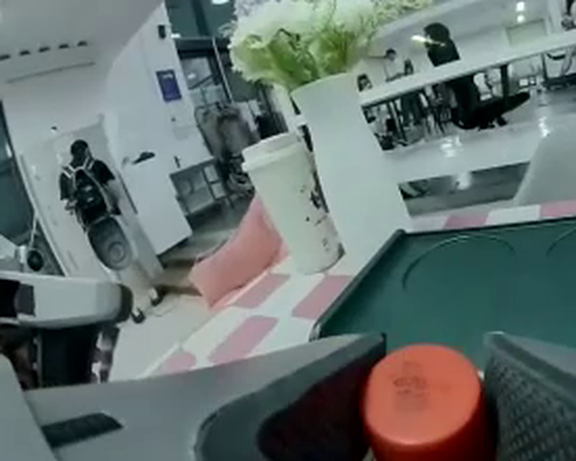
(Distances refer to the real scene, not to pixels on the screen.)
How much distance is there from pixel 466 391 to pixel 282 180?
374 mm

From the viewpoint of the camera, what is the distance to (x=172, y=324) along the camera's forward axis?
2.712 meters

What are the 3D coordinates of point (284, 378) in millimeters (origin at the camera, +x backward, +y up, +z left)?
(-84, -38, 3)

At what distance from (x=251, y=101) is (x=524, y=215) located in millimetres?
5922

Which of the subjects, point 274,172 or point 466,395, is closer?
point 466,395

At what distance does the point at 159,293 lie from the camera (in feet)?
11.178

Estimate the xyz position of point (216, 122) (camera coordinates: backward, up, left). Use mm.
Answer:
(-4972, 1608, 1167)

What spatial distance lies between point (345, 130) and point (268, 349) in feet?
0.833

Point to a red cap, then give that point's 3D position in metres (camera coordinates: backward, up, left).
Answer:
(433,426), at (-0.083, -0.061, -0.038)

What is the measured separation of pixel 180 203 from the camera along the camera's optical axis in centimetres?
443.0

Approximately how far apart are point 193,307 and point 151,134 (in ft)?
8.511

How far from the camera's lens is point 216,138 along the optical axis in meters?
4.964

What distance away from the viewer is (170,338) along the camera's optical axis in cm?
249.7

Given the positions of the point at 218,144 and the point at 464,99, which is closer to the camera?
the point at 464,99

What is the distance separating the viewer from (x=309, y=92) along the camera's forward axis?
330 mm

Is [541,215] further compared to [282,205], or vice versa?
[282,205]

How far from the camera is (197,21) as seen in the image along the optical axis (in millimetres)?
4993

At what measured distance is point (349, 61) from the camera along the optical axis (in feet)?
1.025
